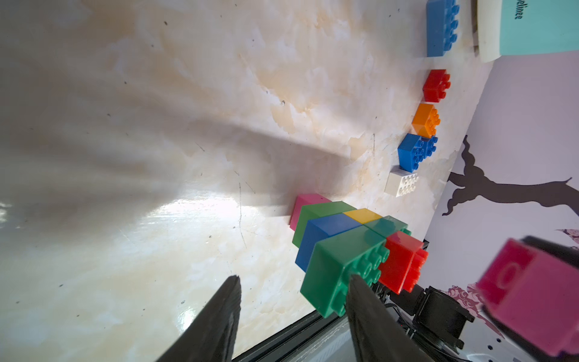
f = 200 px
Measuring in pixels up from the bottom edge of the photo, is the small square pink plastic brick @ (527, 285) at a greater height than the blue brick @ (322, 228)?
no
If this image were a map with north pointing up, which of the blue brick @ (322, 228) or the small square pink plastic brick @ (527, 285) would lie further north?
the blue brick
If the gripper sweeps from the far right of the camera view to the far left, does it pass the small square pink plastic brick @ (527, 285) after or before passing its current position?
before
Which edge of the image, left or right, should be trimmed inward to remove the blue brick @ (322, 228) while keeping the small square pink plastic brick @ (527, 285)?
left
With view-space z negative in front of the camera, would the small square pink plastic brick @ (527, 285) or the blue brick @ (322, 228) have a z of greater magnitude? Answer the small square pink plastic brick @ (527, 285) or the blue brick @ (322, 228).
the blue brick
